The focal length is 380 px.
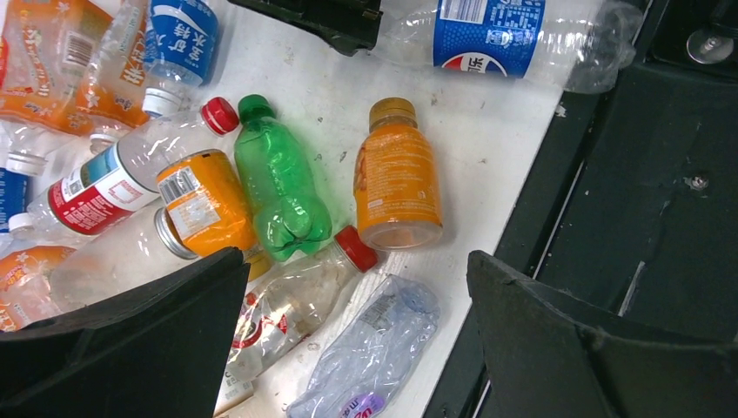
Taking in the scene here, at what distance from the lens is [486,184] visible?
0.317m

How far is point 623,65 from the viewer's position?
30.1cm

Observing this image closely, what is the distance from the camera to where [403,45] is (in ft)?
1.020

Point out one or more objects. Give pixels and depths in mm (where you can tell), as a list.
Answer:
- green bottle (280, 183): 299 mm
- orange bottle (397, 174): 267 mm
- crushed clear bottle (374, 348)
- red-capped clear bottle (291, 309)

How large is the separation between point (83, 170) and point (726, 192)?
1.745 feet

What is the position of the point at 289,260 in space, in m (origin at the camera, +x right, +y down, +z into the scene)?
(-0.067, 0.041, 0.326)

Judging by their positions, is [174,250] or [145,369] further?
[174,250]

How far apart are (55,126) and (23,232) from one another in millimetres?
112

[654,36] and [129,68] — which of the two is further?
[129,68]

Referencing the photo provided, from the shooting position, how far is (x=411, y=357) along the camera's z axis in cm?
28.7

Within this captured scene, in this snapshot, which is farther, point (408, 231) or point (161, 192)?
point (161, 192)

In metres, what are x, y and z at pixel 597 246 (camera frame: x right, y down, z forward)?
(0.180, 0.026, 0.291)

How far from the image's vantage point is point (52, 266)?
1.135 ft

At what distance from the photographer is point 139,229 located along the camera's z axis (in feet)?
1.077

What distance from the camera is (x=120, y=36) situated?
35.9 centimetres

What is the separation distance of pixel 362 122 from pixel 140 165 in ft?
0.671

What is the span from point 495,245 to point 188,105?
32.9cm

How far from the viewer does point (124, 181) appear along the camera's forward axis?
1.109 feet
